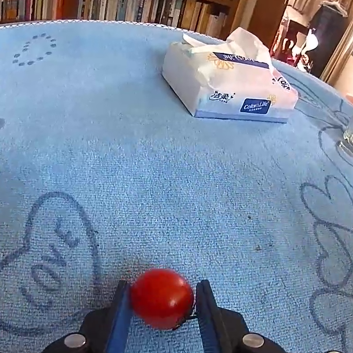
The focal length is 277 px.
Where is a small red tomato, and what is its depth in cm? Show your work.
Pixel: (161, 298)
Endpoints: (138, 275), (184, 321)
Size in the image = sqrt((184 - 138)**2 + (321 - 275)**2) = 65 px
Actual size ~ 2.8 cm
Depth = focal length * actual size / size in the image = 277 * 2.8 / 65 = 11.9 cm
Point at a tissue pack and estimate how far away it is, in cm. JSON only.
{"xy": [229, 79], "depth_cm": 21.9}
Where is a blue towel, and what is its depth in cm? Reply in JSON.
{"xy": [121, 155], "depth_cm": 18.2}
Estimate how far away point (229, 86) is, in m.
0.219
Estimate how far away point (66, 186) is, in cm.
15.6
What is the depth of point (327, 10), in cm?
272.6
